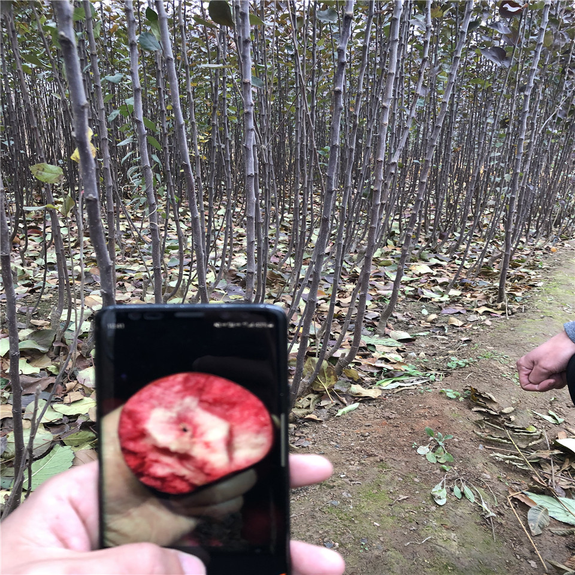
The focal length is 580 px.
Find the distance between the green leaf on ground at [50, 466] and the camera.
66.1 cm
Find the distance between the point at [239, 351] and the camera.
41.9 cm
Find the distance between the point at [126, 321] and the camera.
41.7 cm
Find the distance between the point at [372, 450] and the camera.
75.6 cm
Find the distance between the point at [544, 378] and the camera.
71.9 cm
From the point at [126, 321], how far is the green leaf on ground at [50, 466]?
34.1 cm
